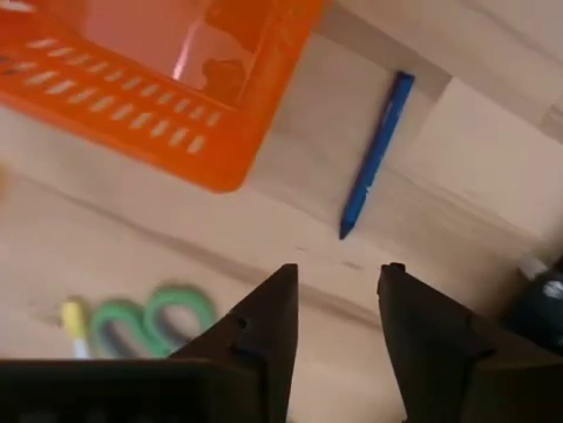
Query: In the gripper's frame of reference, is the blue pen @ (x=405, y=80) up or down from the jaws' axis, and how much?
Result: Move the gripper 5.2 cm up.
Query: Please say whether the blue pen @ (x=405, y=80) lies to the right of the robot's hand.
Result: Yes.
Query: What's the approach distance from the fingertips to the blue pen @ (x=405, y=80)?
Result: 8.2 cm ahead.
